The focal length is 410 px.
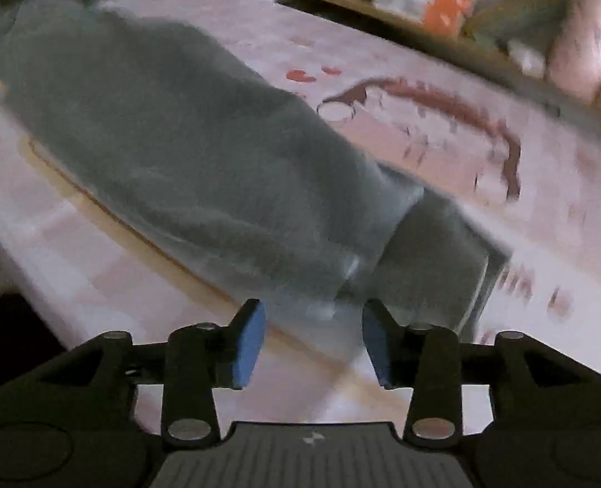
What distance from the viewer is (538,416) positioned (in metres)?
0.056

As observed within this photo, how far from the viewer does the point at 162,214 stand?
0.241 metres

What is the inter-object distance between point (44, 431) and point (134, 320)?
0.158 m

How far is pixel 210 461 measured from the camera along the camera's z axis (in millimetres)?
52

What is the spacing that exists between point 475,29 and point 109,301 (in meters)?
0.659

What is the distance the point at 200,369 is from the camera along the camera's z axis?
7.9 cm

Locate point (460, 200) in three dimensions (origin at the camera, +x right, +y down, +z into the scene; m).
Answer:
(0.129, -0.034, 0.317)

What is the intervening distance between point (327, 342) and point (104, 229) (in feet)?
0.496

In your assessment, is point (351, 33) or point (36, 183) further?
point (351, 33)

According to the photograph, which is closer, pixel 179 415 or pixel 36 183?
pixel 179 415

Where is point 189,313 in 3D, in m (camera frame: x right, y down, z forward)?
(-0.058, 0.037, 0.212)

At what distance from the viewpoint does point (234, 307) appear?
0.219 metres

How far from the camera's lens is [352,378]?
0.653 feet

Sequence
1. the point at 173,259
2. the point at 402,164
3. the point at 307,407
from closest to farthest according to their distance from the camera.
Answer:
the point at 307,407
the point at 173,259
the point at 402,164

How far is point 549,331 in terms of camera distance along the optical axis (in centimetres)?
23.4

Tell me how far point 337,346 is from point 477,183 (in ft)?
0.711

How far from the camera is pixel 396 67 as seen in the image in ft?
1.664

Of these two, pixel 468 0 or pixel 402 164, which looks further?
pixel 468 0

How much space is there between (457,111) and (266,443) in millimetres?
467

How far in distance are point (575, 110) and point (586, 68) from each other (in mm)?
75

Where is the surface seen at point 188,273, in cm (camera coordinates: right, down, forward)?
(-6.3, 1.7, 23.0)

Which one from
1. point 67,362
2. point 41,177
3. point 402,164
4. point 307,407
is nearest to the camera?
point 67,362

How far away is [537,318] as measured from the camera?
240 millimetres
